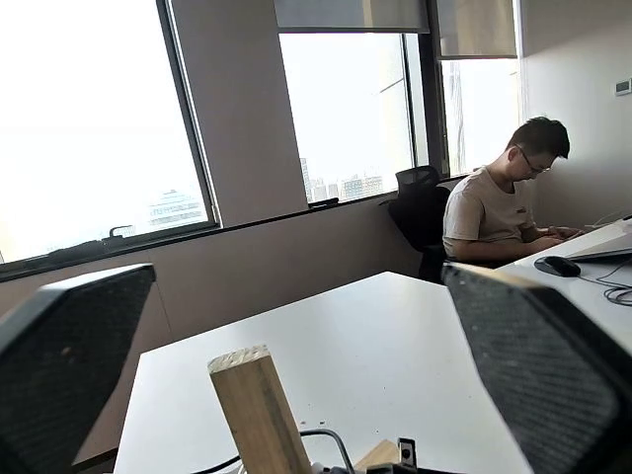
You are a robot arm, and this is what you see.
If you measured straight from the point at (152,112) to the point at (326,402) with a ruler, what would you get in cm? 138 cm
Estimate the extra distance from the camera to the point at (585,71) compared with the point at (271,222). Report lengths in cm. 23 cm
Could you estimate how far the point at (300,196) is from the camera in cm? 152 cm
